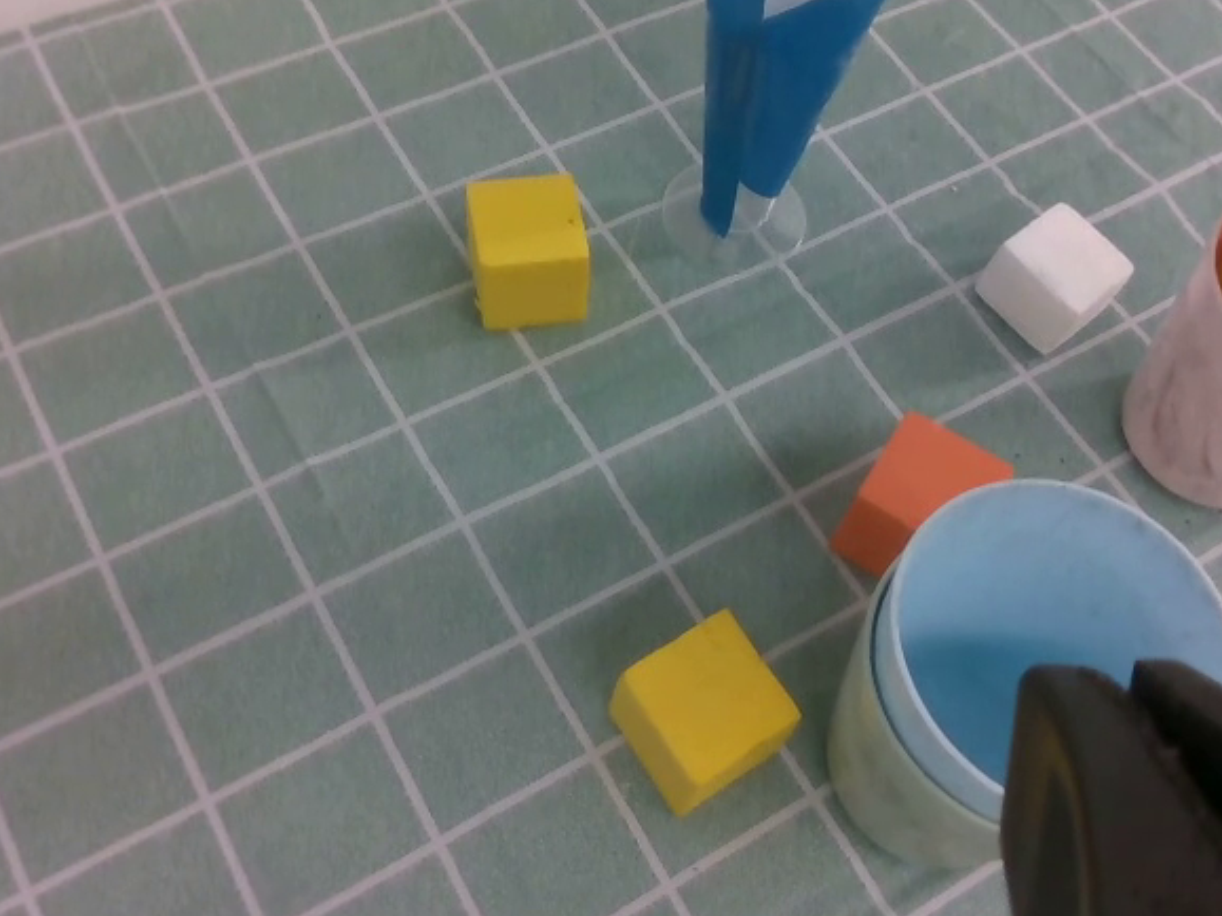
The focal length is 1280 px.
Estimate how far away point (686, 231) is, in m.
0.490
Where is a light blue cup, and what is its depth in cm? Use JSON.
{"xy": [1047, 623], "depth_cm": 31.8}
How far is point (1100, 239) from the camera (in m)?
0.463
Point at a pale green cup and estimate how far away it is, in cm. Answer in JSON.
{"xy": [879, 758], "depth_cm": 31.7}
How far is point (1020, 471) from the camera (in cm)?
44.4
